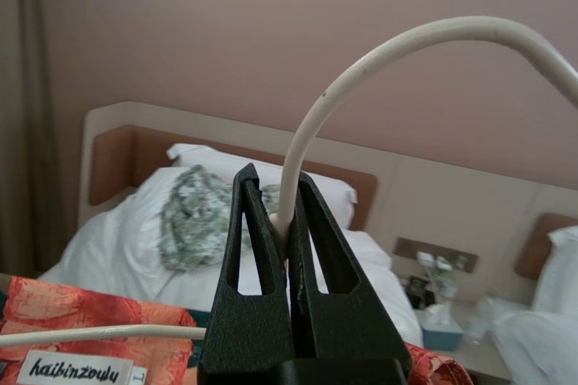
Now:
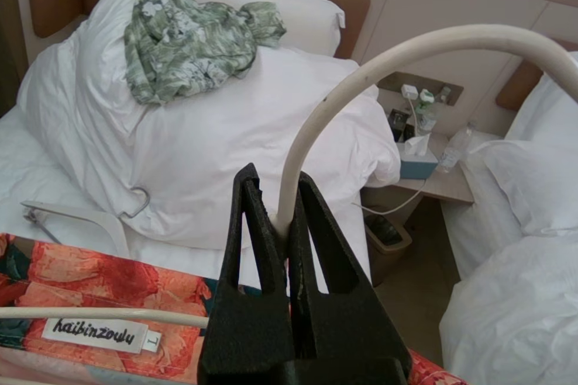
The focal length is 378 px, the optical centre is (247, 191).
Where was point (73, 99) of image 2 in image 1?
[110, 261]
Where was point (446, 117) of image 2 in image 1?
[466, 286]
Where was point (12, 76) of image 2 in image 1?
[61, 234]
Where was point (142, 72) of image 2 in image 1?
[173, 242]
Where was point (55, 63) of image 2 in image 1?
[101, 229]
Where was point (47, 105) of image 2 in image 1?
[86, 265]
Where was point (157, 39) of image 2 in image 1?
[188, 215]
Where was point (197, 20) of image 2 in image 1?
[224, 199]
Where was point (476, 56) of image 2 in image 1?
[485, 228]
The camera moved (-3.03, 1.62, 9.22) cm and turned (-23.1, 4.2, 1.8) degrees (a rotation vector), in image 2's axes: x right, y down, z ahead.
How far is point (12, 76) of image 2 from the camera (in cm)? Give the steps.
Match in image 1: (61, 234)
Lens distortion: small
Corrected for the turn = (61, 234) rotated by (23.1, -4.2, -1.8) degrees = (17, 84)
Parallax in y = 84 - 76 = 8 px, too small to triangulate
Depth by eye ≈ 176.5 cm
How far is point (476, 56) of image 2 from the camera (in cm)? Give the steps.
Match in image 1: (485, 228)
Lens distortion: small
Corrected for the turn = (485, 228) rotated by (23.1, -4.2, -1.8) degrees = (456, 66)
Parallax in x = 456 - 476 = -20 px
Pixels from centre = 456 - 247 = 209 px
Depth = (focal length · move right - pixels from centre · move ahead) / parallax = (378 · (-3.03) - 209 · 9.22) / (-20) = (-1145.34 - 1926.98) / (-20) = -3072.32 / (-20) = 153.6 cm
